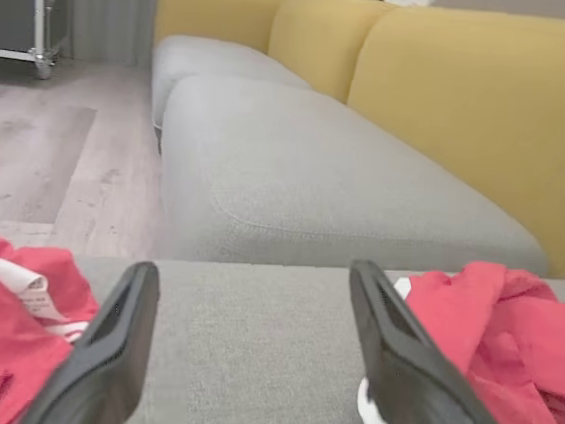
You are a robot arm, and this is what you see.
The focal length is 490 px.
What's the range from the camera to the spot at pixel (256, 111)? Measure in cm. 110.1 centimetres.
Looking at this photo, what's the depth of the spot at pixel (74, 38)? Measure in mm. 3241 millimetres.
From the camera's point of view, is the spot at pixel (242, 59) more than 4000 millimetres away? No.
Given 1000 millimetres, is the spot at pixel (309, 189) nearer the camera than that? Yes.
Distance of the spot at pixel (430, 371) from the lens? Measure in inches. 3.0 inches.
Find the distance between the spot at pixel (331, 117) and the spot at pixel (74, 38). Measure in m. 2.678 metres.
